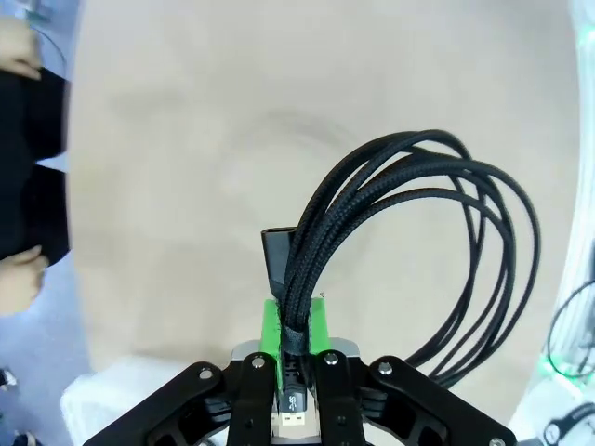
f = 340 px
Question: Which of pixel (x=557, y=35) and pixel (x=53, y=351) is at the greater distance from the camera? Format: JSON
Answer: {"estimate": "pixel (x=53, y=351)"}

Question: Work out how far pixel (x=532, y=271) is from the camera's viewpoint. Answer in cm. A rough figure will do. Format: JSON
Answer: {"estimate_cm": 32}

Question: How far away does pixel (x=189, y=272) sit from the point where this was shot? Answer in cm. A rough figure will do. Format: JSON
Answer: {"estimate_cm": 34}

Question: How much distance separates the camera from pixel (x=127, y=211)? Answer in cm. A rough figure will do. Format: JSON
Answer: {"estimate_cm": 33}

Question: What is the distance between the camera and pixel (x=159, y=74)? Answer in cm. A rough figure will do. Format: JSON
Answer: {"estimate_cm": 29}

